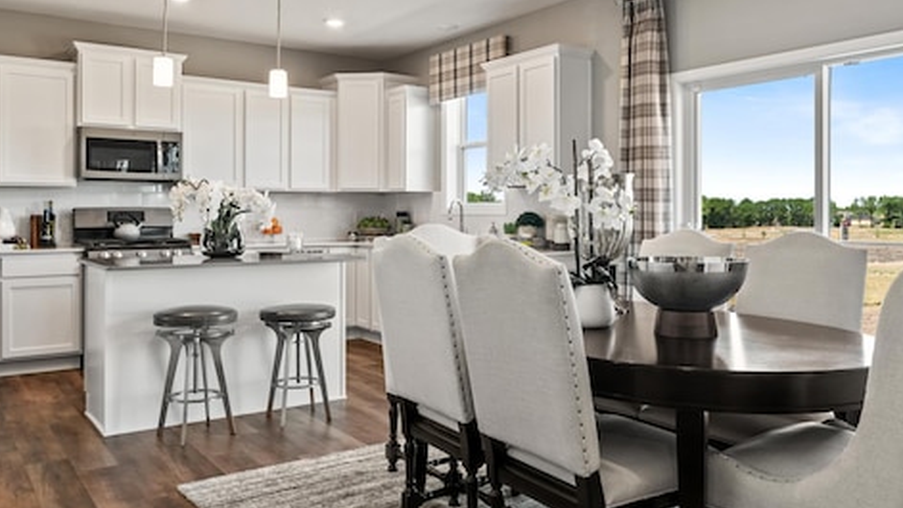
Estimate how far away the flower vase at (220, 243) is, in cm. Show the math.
Opposite edges: (201, 241), (242, 241)
True size ≈ 23.2 cm
Size in the image = 242 − 201 = 41 px
Focal length ≈ 770 px
Depth = focal length × true size / size in the image = 770 × 23.2 / 41 = 435.7 cm
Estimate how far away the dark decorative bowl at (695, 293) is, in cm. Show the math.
Opposite edges: (629, 271), (747, 271)
True size ≈ 35.3 cm
Size in the image = 747 − 629 = 118 px
Depth = focal length × true size / size in the image = 770 × 35.3 / 118 = 230.3 cm
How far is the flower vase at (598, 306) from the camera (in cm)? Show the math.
Opposite edges: (594, 283), (594, 329)
True size ≈ 14.3 cm
Size in the image = 329 − 283 = 46 px
Depth = focal length × true size / size in the image = 770 × 14.3 / 46 = 239.4 cm
